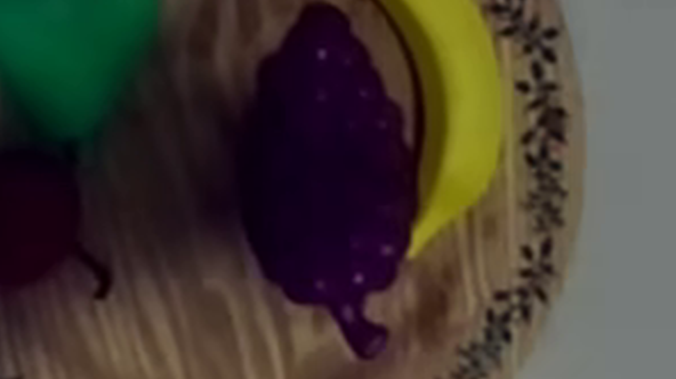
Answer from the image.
Query: distance camera the grapes at <327, 170>
Result: 0.313 metres
Query: Find the distance between the spot at <188, 309> and the camera.
Result: 0.341 metres
Query: Is the distance from the camera to the spot at <562, 300> smaller than the distance from the camera to the spot at <44, 311>? (yes/no)
Result: No
Query: how far the spot at <188, 309> from the grapes at <327, 170>
Result: 0.081 metres
